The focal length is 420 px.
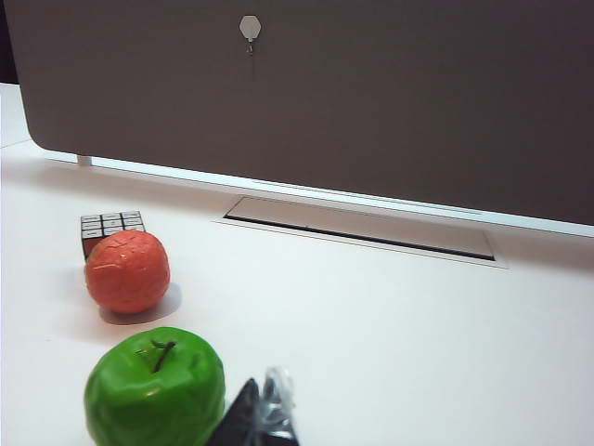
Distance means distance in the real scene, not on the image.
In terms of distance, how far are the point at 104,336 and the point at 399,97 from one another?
48.4 centimetres

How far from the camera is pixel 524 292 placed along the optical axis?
1.591 ft

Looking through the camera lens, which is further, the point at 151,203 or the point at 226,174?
the point at 226,174

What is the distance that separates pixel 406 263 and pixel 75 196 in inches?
19.48

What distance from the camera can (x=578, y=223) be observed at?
2.089 ft

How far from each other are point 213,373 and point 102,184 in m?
0.544

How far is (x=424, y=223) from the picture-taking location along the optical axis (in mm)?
649

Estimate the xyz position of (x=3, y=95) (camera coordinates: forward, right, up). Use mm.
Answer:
(1317, -934, 394)

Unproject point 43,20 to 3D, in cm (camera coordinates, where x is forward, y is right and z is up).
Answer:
(66.7, -41.0, 31.7)

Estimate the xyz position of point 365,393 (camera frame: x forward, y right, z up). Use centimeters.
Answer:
(32.8, 4.9, -13.3)

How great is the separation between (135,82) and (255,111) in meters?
0.202

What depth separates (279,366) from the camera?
0.346m

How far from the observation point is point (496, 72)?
573 millimetres

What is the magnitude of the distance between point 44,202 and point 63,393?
0.399 metres

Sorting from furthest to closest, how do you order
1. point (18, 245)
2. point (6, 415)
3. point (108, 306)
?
point (18, 245) → point (108, 306) → point (6, 415)

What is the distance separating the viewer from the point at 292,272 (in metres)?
0.485

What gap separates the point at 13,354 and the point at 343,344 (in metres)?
0.270

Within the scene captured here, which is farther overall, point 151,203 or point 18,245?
point 151,203

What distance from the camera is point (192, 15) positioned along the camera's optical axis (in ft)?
2.039

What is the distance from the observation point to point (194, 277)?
0.461 m

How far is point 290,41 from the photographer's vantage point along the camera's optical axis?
2.001 ft

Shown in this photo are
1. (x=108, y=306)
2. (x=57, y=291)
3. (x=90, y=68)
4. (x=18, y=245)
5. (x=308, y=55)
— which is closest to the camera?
(x=108, y=306)

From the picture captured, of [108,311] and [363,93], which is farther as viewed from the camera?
[363,93]
